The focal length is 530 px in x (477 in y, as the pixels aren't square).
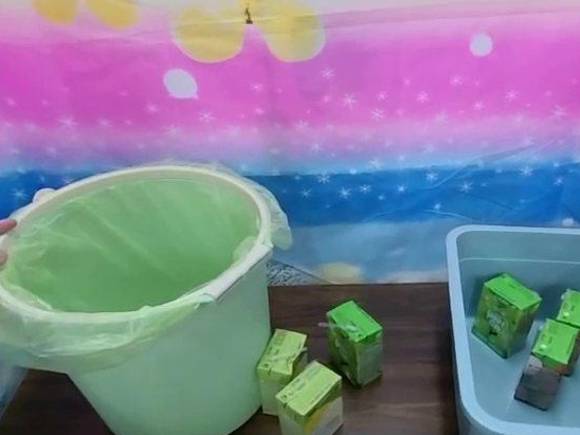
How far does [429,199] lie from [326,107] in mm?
215

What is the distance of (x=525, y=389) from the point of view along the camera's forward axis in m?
0.61

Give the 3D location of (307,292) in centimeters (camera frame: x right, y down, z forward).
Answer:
(3.0, 13.2, 83.3)

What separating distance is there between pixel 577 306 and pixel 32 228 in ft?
2.05

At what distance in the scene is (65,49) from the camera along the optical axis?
0.66 m

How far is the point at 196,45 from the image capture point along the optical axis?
626mm

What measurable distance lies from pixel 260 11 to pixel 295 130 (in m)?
0.16

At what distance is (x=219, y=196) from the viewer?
61.3 cm

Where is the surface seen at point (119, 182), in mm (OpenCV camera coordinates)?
(-188, -42, 618)

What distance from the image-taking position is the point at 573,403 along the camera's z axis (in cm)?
62.6

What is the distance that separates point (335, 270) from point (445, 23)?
0.42m

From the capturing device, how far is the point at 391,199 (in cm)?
75.3

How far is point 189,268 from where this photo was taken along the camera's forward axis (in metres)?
0.69

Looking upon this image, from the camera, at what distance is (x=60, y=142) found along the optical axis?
728 mm

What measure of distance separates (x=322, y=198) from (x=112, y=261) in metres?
0.29

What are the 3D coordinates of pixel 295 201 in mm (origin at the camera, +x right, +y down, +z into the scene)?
(9, -25, 759)

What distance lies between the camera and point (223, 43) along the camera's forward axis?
62.0 cm

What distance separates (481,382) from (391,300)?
0.19 meters
